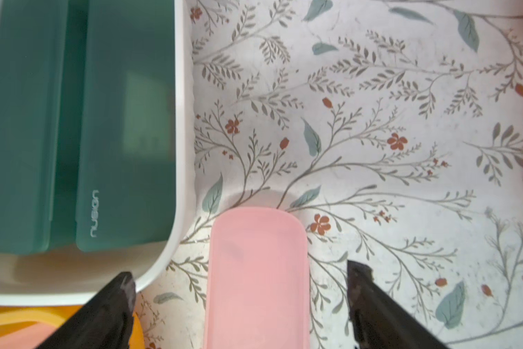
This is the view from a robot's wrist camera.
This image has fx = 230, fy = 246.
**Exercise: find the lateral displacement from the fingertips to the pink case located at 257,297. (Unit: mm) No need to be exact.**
Right: 12 mm.

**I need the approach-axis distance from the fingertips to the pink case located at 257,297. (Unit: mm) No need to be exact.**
55 mm.

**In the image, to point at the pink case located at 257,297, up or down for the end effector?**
Down.

